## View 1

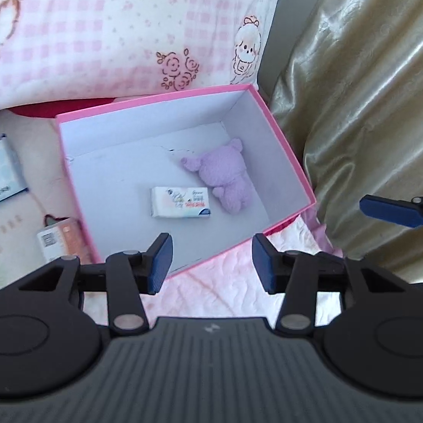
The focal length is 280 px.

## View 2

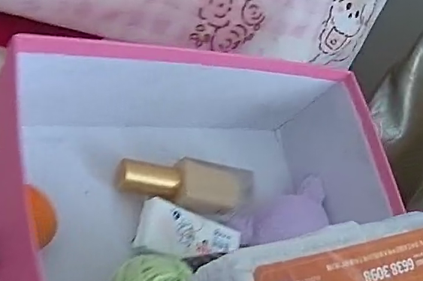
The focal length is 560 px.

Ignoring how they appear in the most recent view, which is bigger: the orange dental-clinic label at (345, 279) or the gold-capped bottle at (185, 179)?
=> the gold-capped bottle
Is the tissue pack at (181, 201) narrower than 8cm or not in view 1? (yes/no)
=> yes
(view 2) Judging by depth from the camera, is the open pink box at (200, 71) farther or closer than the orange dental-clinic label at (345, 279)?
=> farther
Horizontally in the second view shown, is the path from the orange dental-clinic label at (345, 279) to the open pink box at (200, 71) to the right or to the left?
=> left
